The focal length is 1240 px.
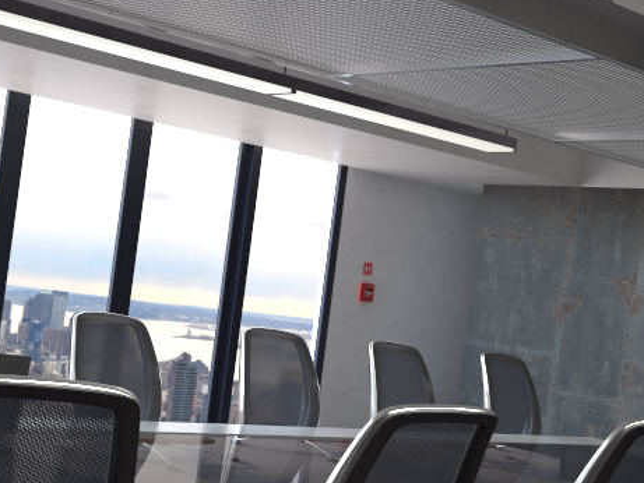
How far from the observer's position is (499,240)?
11127 mm

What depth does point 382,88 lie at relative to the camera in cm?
554

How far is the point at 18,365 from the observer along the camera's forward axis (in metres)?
4.16

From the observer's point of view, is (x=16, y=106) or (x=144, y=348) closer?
(x=144, y=348)

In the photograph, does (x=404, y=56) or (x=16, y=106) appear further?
(x=16, y=106)

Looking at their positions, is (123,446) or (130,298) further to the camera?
(130,298)

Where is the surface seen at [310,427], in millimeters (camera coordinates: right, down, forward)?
(-55, 866, 5783)

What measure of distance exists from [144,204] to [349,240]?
229cm

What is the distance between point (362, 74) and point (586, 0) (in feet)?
3.83

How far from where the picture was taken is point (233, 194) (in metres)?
10.5

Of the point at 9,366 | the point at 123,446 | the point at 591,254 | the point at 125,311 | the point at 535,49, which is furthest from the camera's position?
the point at 591,254

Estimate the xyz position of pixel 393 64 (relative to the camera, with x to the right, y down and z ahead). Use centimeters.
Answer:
(28, -70, 499)

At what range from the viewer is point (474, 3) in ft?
12.6

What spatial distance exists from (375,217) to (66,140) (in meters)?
3.39

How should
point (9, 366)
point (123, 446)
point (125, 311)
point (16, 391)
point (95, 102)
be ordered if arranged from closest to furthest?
point (16, 391) → point (123, 446) → point (9, 366) → point (95, 102) → point (125, 311)

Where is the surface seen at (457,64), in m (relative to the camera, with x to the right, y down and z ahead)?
(0.51, -0.67, 4.79)

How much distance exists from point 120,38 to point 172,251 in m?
4.23

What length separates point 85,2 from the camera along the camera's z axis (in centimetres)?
443

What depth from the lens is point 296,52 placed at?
195 inches

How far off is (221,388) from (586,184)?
3483mm

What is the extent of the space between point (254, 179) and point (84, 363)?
5440 mm

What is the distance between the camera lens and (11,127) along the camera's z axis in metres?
8.96

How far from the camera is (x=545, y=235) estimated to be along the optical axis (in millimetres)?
10798
